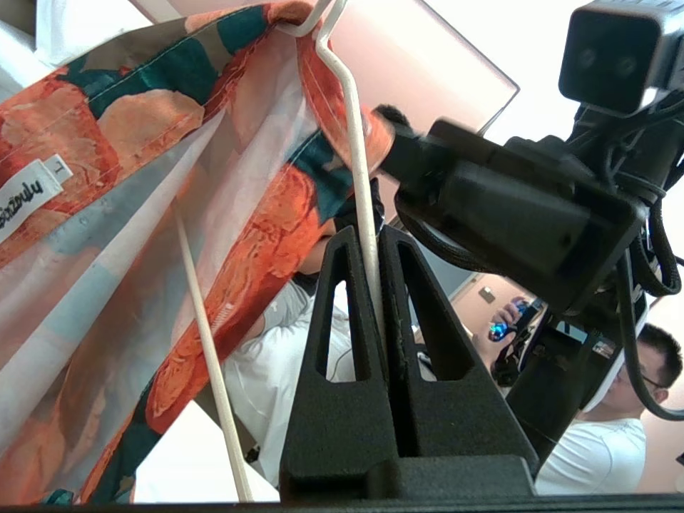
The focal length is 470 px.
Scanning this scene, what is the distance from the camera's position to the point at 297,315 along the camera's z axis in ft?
4.93

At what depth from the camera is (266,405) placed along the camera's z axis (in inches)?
50.12

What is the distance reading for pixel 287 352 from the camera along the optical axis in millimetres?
1336

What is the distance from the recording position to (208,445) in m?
0.69
